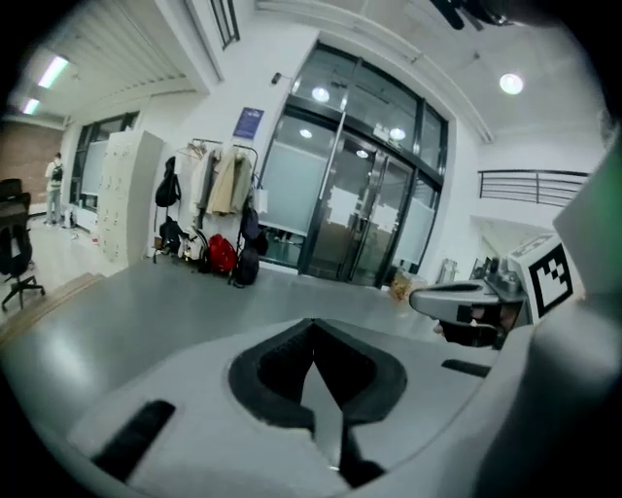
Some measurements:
Am I right that the surface at (367, 215) is closer to the camera than the surface at (258, 287), or not? Answer: no
what is distance of the surface at (213, 227) to the camera
[feet] Leave out the unit. Answer: 5.8
How far away does the surface at (444, 260) sit from the point where this was shot? [feet] Leave out the unit. Answer: 9.0
what depth is the surface at (257, 270) at
[feet] Leave out the unit. Answer: 5.8
How far is the surface at (367, 215) located from the surface at (444, 260)? [feet] Leave out the unit. Answer: 7.5
Give me the direct distance from the surface at (213, 227) to the surface at (406, 181). [feet] Leave out the unit. Answer: 11.4
does the surface at (368, 267) exceed 5 ft in distance from the camera Answer: yes
